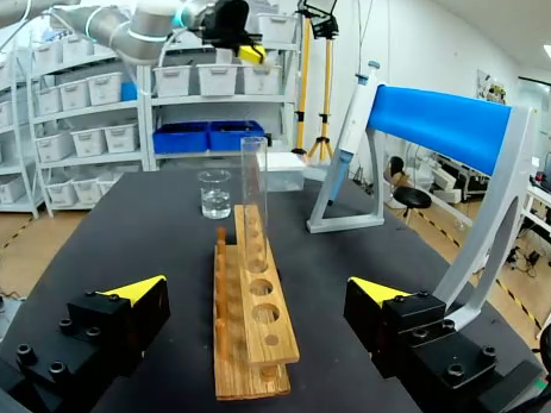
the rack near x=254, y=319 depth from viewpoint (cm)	18
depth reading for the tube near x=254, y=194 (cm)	20
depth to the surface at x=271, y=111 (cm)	233
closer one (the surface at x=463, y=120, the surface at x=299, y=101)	surface at x=463, y=120
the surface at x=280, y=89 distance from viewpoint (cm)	209
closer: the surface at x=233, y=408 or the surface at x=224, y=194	surface at x=233, y=408
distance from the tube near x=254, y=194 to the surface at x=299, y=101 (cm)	178
